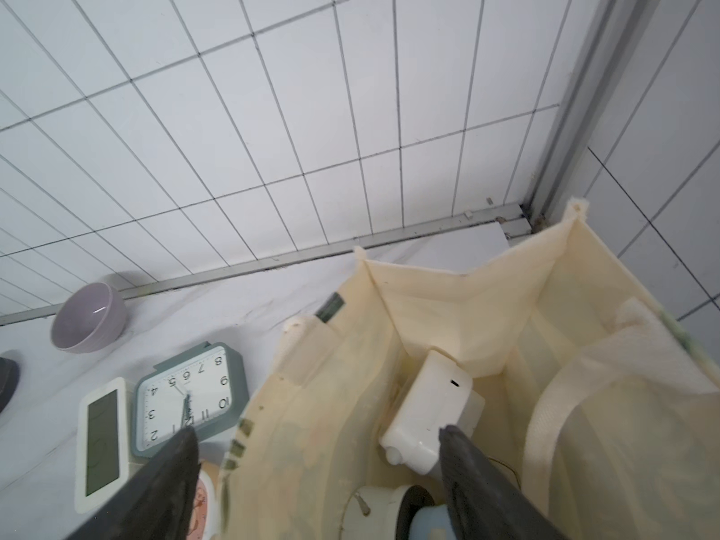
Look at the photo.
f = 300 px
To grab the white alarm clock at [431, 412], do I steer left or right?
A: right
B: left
A: right

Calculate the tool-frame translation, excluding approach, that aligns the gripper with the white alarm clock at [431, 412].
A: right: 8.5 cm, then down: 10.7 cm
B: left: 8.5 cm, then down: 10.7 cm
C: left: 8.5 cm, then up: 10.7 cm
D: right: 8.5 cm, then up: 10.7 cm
A: right: 8.5 cm, then down: 10.7 cm

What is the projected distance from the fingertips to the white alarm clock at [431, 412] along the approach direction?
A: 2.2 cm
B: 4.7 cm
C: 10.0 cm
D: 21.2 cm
C: 10.0 cm

